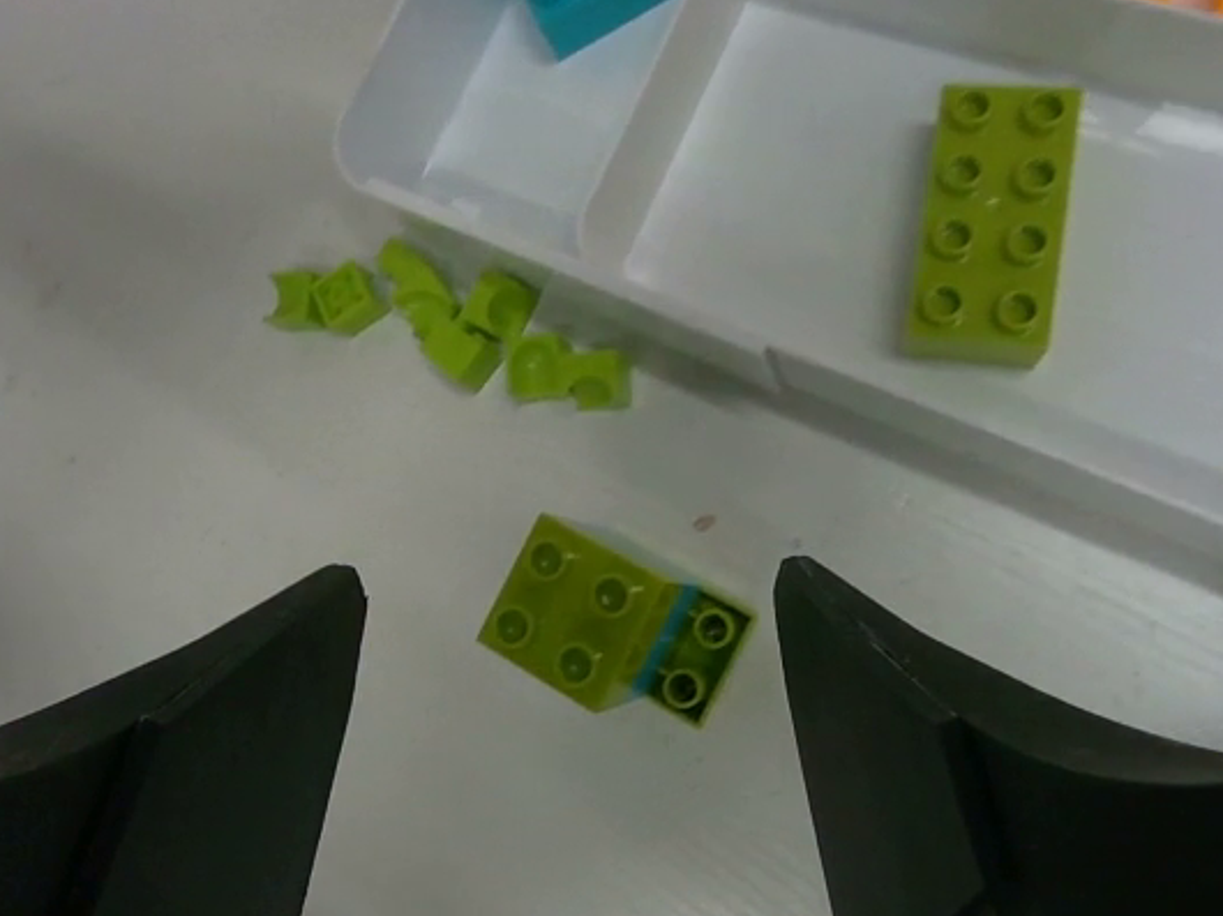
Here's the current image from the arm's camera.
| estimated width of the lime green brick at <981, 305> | 1.2 inches |
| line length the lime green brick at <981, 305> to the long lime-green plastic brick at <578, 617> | 4.6 inches |
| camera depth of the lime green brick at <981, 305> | 8.2 inches |
